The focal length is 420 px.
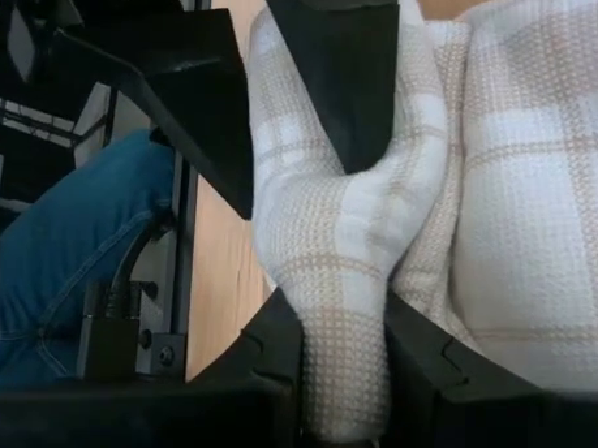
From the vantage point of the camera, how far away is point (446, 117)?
110 mm

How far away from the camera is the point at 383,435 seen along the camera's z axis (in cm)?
8.1

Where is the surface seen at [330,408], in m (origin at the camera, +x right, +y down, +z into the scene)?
(0.006, 0.033, 0.076)

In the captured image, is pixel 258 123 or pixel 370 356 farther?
pixel 258 123

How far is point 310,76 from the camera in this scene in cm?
10.2

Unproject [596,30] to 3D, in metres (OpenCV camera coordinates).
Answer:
(0.070, -0.045, 0.098)

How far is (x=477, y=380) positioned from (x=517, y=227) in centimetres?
5.5

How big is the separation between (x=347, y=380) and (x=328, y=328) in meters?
0.010

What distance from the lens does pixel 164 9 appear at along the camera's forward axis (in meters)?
0.150

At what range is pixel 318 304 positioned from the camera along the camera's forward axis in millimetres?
85

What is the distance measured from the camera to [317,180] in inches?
4.05

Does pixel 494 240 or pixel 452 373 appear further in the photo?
pixel 494 240

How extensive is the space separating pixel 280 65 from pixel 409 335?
7.7 cm

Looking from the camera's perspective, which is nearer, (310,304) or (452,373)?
(452,373)

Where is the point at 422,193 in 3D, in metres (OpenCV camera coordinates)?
(0.030, -0.007, 0.104)

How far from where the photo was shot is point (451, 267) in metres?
0.115

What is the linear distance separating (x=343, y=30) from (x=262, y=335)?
0.235ft

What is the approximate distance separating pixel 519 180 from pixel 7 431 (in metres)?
0.108

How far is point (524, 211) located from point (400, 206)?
0.031 metres

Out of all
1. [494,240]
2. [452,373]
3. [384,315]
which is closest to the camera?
[452,373]

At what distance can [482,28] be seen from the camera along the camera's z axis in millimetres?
117

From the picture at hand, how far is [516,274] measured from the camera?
10.2 centimetres

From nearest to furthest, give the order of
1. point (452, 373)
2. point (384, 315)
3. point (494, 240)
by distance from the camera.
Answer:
point (452, 373) < point (384, 315) < point (494, 240)
